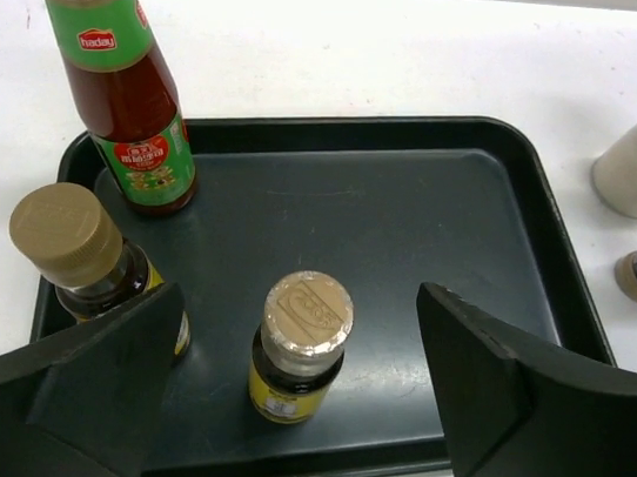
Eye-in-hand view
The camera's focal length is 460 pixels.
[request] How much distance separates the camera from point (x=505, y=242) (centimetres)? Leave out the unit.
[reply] 33.7
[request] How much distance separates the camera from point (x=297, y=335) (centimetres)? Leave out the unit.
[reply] 13.7
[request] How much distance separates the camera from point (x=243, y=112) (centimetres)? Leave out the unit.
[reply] 36.5
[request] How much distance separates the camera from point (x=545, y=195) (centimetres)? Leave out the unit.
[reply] 33.2
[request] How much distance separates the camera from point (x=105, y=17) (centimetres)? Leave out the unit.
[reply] 18.7
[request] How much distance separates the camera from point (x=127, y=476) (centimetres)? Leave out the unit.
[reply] 10.9
